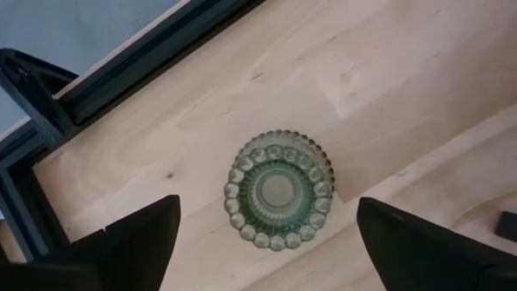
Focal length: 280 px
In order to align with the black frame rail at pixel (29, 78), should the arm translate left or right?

left

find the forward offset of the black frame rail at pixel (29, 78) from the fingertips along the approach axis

10.6 cm

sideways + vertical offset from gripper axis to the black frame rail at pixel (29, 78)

left 16.0 cm and up 4.2 cm

